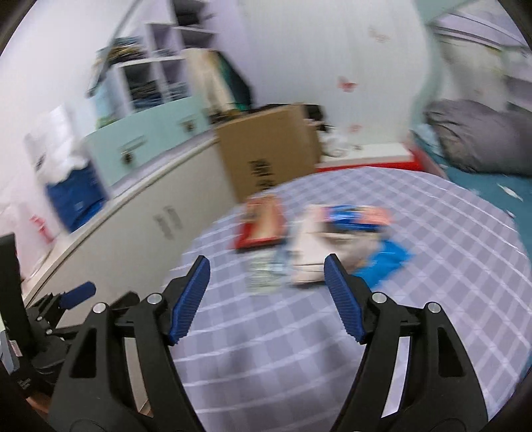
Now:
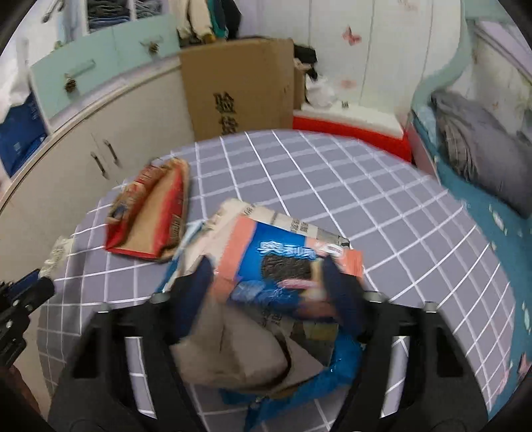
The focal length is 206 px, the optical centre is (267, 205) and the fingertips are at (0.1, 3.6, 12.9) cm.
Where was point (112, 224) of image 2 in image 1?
[249, 223]
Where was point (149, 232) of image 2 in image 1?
[270, 226]
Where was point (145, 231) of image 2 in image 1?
[268, 227]
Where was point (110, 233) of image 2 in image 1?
[246, 229]
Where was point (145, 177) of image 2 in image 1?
[257, 204]
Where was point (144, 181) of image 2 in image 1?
[259, 203]
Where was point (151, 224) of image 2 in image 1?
[270, 223]
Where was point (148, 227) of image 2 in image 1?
[269, 224]
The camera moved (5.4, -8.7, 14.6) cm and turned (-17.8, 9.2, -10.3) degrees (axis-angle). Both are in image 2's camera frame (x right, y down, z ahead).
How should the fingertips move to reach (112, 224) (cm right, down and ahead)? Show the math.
Same point in image 1: (249, 223)
Lens distortion: too large to triangulate
Estimated depth: about 14.1 cm
Right of the camera: about -13.5 cm
Down from the camera: about 1.6 cm
From the fingertips = (right, down, depth) - fingertips = (-13.5, 1.6, 14.1) - (0.1, 3.6, 12.9) = (-13.6, -2.0, 1.2) cm
Between the fingers? no
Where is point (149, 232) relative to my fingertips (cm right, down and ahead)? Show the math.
Same point in image 1: (270, 226)
Lens distortion: too large to triangulate
Estimated depth: about 14.4 cm
Right of the camera: about -9.5 cm
Down from the camera: about 2.1 cm
From the fingertips = (right, down, depth) - fingertips = (-9.5, 2.1, 14.4) - (0.1, 3.6, 12.9) = (-9.6, -1.5, 1.5) cm
Between the fingers? no
